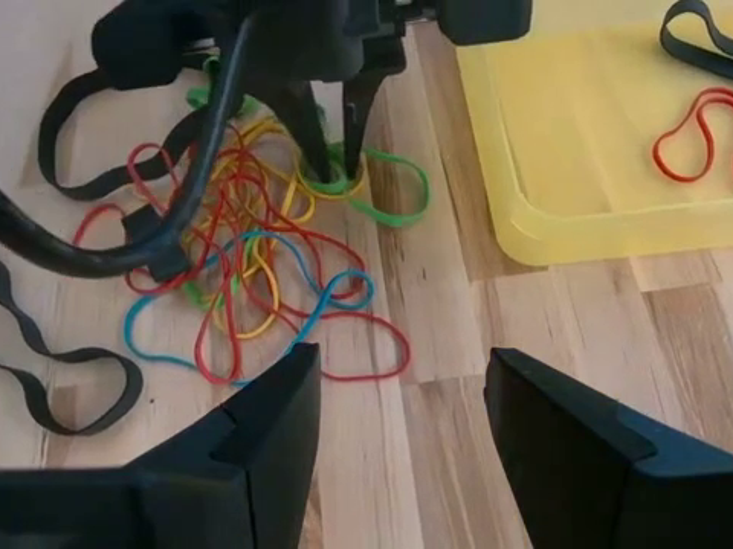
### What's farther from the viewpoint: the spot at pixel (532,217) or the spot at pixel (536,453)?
The spot at pixel (532,217) sits farther back.

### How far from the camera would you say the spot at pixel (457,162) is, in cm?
Roughly 29.1cm from the viewpoint.

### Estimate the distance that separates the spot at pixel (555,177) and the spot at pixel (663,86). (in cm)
Estimated: 10.0cm.

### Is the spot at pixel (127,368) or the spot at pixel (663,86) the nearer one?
It looks like the spot at pixel (127,368) is nearer.

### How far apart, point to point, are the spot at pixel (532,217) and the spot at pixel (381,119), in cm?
Just about 13.1cm.

